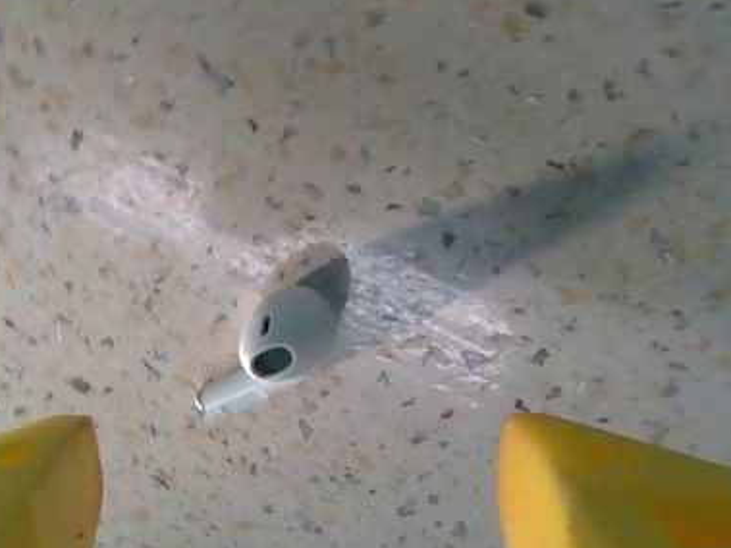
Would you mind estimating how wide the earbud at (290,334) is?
1.1 centimeters
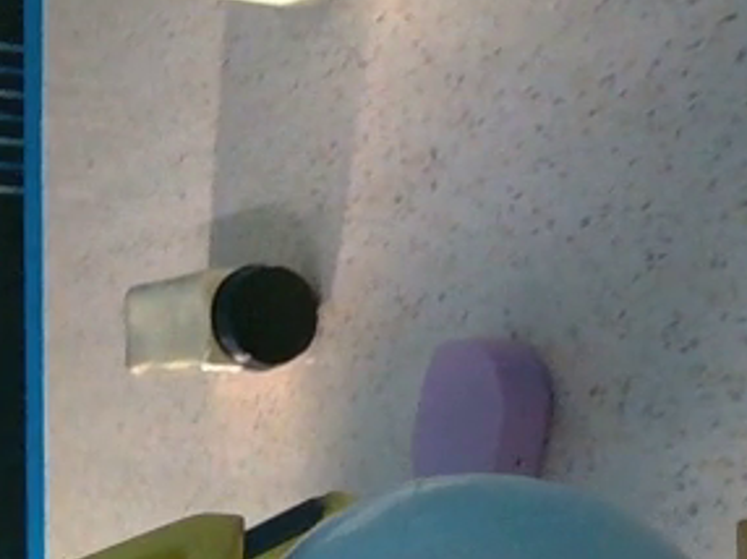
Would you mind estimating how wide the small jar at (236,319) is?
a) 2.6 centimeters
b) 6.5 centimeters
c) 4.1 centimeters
c
